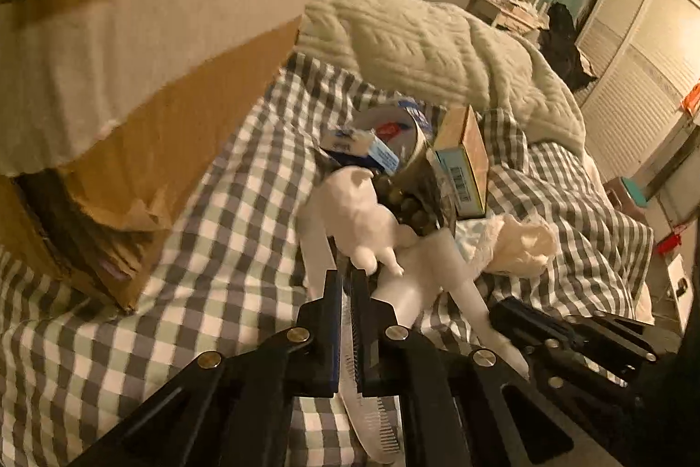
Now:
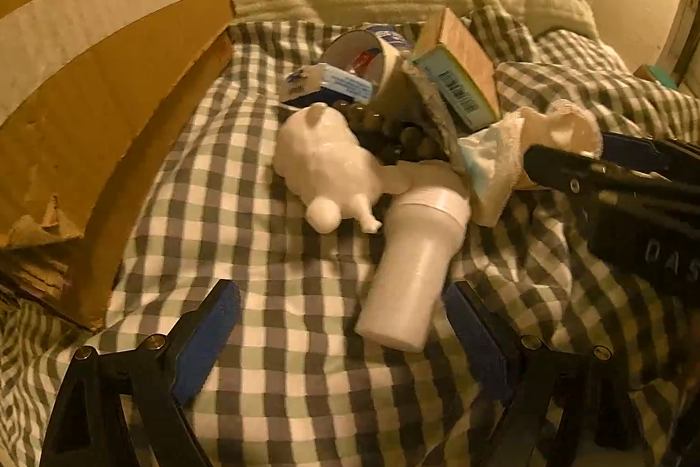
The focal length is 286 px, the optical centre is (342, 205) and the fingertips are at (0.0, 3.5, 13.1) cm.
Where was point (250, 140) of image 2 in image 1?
[293, 176]
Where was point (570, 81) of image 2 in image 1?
[548, 198]
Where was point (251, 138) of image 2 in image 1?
[294, 174]
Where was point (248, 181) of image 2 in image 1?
[286, 211]
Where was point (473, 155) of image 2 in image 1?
[461, 240]
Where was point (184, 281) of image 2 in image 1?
[218, 284]
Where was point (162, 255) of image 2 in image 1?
[208, 257]
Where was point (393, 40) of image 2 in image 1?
[420, 121]
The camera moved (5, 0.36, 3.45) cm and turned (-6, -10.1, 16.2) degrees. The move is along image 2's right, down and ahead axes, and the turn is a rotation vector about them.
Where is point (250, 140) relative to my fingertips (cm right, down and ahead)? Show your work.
Match in image 1: (293, 176)
Lens distortion: small
Corrected for the turn = (293, 176) rotated by (6, 10.1, -16.2) degrees = (333, 154)
Disparity in x = 333 − 250 = 83 px
Pixels from centre = 333 − 342 = -9 px
Depth = (focal length × move right − pixels from centre × move ahead) / disparity = (286 × 5 − (-9) × 3.45) / 83 = (1430 − (-31.05)) / 83 = 1461.05 / 83 = 17.6 cm
Right of the camera ≈ -6.0 cm
Down from the camera ≈ -4.2 cm
From the fingertips = (right, down, depth) − fingertips = (-6.0, -4.2, 17.6) − (0.0, 3.5, 13.1) = (-6.0, -7.7, 4.5) cm
Would the fingertips close on that exact spot? no
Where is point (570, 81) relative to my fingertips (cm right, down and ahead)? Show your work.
Match in image 1: (548, 198)
Lens distortion: too large to triangulate
Depth by eye ≈ 14.8 cm
Right of the camera ≈ 17.2 cm
Down from the camera ≈ -9.3 cm
From the fingertips = (right, down, depth) − fingertips = (17.2, -9.3, 14.8) − (0.0, 3.5, 13.1) = (17.2, -12.8, 1.7) cm
Would the fingertips close on that exact spot? no
